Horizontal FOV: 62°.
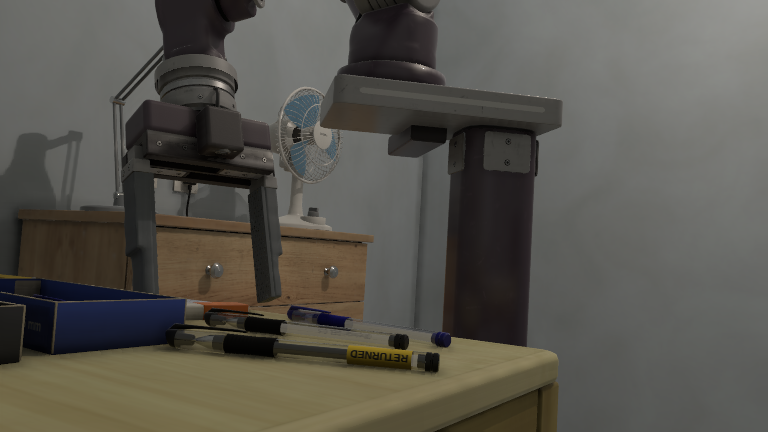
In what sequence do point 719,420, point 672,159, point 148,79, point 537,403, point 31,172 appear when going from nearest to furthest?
1. point 537,403
2. point 31,172
3. point 148,79
4. point 719,420
5. point 672,159

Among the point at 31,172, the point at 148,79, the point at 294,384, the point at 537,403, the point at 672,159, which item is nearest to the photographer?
the point at 294,384

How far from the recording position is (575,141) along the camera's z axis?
257.8 cm

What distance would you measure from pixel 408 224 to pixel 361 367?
253.4 cm

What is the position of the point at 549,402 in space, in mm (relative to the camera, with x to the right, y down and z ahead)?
(108, 122, 419)

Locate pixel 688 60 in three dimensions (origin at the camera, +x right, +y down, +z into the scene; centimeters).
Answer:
(112.6, -57.5, 237.1)

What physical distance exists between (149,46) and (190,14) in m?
1.288

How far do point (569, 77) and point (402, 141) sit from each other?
2.015 metres

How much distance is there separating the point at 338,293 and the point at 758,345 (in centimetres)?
147.8

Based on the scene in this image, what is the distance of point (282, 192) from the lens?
2170 millimetres

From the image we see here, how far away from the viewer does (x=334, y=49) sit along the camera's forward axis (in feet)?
7.855

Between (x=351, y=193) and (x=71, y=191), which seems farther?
(x=351, y=193)

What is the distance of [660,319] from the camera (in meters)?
2.352

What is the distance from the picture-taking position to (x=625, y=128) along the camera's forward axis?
8.122 feet

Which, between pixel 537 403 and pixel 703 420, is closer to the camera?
pixel 537 403

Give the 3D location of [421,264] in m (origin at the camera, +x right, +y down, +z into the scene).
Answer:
(0.171, 0.221, 2.921)

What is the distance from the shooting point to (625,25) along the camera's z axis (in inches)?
98.70

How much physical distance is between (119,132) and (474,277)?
1.252 m

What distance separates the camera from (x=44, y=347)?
319mm

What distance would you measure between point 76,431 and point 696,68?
2.563m

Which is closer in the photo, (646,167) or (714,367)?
(714,367)

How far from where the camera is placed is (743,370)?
86.45 inches

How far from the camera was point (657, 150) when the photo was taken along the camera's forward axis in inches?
94.70
